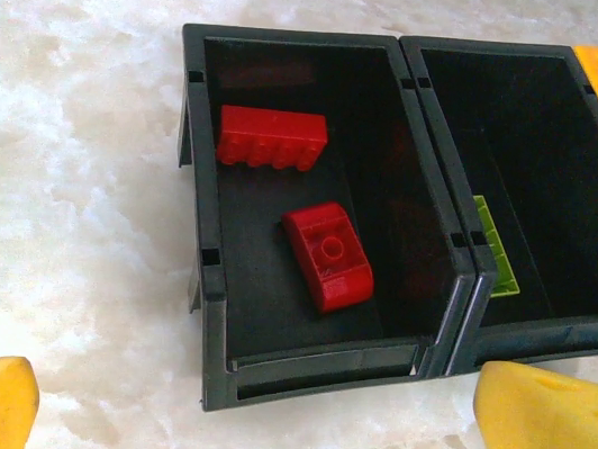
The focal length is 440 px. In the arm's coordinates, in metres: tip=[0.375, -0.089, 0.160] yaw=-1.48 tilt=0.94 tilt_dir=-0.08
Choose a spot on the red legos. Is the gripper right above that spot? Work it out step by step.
Red legos: pixel (329, 254)
Spot straight below the gripper: (189, 415)
Offset right in the image ≈ 0.072 m
Offset up in the image ≈ 0.085 m
Image right, in the arm's axes = (cos(yaw), sin(yaw)) = (cos(-1.48), sin(-1.48)) = (0.091, -0.996)
Image up, in the arm's axes = (-sin(yaw), cos(yaw)) = (0.996, 0.091)
Move = offset right × image right + offset up × image up = 0.072 × (0.091, -0.996) + 0.085 × (0.996, 0.091) = (0.091, -0.064) m
New position = tip + move = (0.375, -0.089) + (0.091, -0.064) = (0.466, -0.153) m
Length of the move = √(0.091² + (-0.064)²) = 0.111 m
Lined up (within 0.02 m)? 0.111 ≥ 0.02, so no
